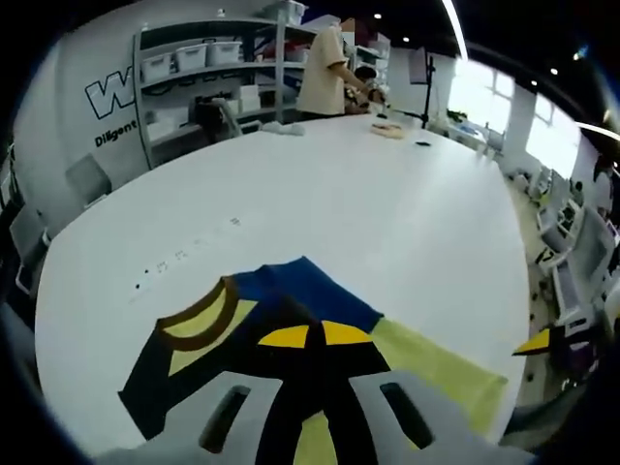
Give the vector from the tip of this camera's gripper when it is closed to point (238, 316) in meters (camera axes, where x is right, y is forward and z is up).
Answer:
(-0.091, 0.104, -0.054)

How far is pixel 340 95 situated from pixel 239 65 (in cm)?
112.0

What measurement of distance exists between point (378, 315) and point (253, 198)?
0.346 meters

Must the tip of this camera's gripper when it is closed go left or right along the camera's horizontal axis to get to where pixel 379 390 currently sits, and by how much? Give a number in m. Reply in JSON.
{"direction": "right", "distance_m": 0.022}

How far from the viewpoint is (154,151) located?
1.481 m

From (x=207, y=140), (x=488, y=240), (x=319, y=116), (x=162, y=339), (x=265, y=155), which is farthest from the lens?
(x=207, y=140)

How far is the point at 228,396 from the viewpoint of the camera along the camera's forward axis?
0.046 metres

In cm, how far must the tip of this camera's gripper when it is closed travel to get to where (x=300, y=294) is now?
13.8

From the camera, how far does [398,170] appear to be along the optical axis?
60.1 centimetres

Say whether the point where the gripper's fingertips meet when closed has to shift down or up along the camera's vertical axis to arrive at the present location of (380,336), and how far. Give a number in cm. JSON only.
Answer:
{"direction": "down", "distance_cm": 7.6}

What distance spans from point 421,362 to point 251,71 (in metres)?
3.049

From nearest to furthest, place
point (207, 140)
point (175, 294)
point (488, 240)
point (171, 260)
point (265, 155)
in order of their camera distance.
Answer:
point (175, 294) → point (171, 260) → point (488, 240) → point (265, 155) → point (207, 140)

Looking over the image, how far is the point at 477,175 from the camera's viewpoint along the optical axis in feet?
2.252

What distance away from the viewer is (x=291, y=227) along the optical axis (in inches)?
14.48

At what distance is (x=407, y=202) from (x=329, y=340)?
0.440 meters

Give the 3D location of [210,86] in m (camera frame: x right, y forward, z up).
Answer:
(-1.252, 1.779, 1.762)

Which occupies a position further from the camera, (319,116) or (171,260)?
(319,116)

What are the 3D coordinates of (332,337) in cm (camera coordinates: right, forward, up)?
(0.9, 8.7, -4.9)

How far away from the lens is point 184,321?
0.696ft

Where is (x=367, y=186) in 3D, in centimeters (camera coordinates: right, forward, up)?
(13.4, 49.6, 11.6)

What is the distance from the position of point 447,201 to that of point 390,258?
0.314 meters

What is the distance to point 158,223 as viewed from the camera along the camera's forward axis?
36.3 centimetres

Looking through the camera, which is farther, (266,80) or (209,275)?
(266,80)

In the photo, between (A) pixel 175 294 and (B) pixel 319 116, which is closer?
(A) pixel 175 294

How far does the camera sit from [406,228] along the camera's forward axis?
0.378 meters

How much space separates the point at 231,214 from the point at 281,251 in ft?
0.490

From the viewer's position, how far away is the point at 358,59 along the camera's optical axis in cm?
267.0
